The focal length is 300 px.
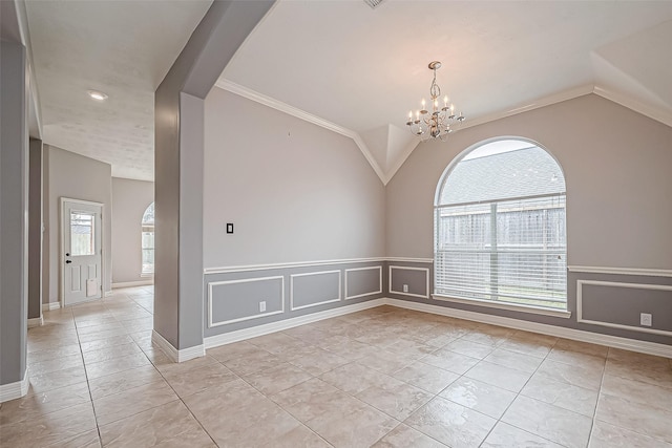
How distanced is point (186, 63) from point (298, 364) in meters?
3.03

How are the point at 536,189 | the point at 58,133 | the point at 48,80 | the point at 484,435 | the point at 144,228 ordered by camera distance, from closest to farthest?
1. the point at 484,435
2. the point at 48,80
3. the point at 536,189
4. the point at 58,133
5. the point at 144,228

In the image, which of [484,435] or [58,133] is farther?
[58,133]

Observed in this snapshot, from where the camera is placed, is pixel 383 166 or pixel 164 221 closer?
pixel 164 221

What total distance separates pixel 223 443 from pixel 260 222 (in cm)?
245

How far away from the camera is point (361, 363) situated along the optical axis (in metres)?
2.93

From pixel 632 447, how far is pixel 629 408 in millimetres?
543

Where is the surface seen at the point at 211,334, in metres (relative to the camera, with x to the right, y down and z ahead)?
(-1.40, 1.24, 3.36)

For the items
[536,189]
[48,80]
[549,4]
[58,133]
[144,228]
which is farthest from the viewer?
[144,228]

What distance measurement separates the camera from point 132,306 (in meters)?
5.51

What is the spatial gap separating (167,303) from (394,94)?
11.9 feet

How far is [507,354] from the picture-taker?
3184mm

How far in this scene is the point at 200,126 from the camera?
311cm

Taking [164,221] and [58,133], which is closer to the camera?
[164,221]

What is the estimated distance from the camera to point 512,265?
420cm

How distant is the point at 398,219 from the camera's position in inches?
214

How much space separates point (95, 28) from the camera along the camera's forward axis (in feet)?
8.31

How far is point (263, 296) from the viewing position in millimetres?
3828

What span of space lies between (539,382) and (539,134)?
306cm

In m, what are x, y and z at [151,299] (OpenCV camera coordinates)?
(-3.79, 1.55, 6.14)

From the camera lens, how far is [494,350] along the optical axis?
10.7 feet

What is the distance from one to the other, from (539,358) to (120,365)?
4.17 metres

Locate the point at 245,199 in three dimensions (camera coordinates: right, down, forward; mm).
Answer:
(-1118, -297, 3684)
